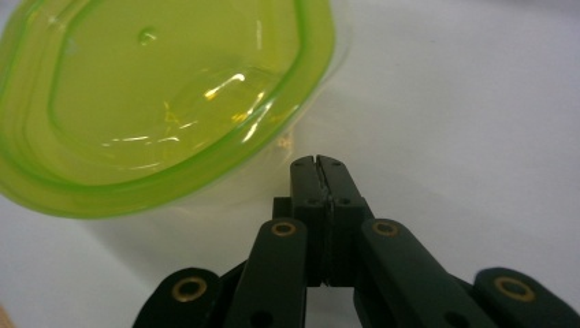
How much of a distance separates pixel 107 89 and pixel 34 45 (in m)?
0.076

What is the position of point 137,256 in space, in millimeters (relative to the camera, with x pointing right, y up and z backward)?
(-65, -40, -127)

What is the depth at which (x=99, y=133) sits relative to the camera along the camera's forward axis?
0.163m

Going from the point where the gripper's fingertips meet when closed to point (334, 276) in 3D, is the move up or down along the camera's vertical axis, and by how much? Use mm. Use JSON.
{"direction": "down", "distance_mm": 22}

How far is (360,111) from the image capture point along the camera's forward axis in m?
0.128

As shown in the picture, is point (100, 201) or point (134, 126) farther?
point (134, 126)

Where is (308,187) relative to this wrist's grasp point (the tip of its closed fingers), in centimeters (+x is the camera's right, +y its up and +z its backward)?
(-0.3, 0.0, 2.8)

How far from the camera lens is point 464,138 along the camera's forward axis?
0.376ft

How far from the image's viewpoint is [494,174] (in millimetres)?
108

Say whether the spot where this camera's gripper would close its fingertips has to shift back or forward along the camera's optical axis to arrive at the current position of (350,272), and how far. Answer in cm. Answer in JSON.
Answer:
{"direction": "back", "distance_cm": 3.7}

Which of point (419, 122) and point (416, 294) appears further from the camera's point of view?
point (419, 122)

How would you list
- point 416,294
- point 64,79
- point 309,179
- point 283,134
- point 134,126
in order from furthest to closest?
point 64,79
point 134,126
point 283,134
point 309,179
point 416,294

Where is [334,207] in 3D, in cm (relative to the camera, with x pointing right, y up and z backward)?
(1.1, -1.1, -7.5)

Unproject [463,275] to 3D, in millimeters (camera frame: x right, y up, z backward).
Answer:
(58, -38, -99)

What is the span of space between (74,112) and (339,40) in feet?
0.509

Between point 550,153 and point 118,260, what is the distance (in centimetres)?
17.6

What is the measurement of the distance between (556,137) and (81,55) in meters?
0.248

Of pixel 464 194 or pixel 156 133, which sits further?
pixel 156 133

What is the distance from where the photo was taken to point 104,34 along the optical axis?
0.186 meters

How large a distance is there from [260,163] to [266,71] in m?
0.047

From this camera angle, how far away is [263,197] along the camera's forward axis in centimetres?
10.5

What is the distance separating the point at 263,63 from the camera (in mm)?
136

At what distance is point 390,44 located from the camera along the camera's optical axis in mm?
136

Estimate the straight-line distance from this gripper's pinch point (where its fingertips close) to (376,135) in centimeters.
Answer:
3.4

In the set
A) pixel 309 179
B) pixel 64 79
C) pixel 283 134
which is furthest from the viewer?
pixel 64 79

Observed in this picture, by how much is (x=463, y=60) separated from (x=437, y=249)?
0.080 m

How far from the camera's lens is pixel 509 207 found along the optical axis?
0.103 metres
